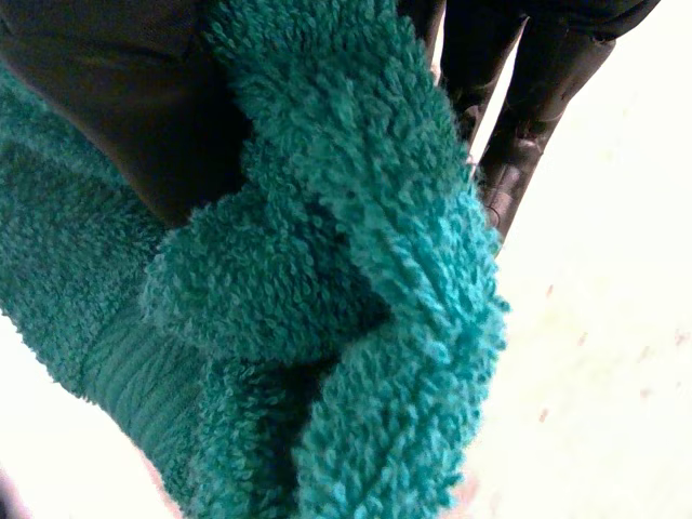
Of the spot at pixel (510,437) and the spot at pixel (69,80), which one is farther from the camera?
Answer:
the spot at pixel (510,437)
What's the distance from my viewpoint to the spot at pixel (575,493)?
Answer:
approx. 44.0 centimetres
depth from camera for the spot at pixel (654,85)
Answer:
approx. 47.6 centimetres
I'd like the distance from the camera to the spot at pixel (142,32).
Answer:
approx. 14.4 centimetres
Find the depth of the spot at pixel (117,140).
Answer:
approx. 16.4 centimetres
